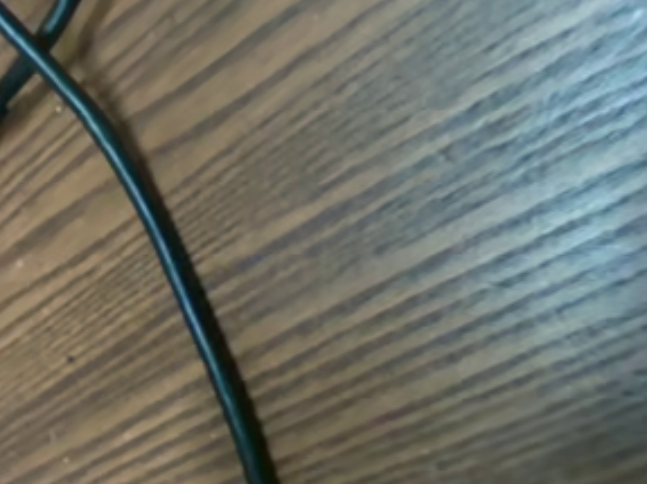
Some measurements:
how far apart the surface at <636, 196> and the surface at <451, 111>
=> 0.033m
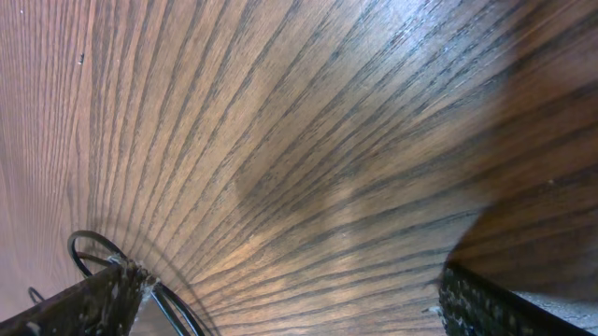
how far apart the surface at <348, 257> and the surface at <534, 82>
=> 0.079m
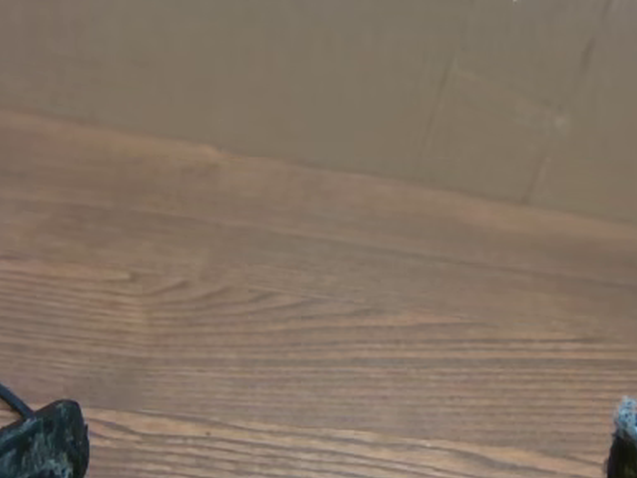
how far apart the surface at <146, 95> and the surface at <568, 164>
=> 0.482m
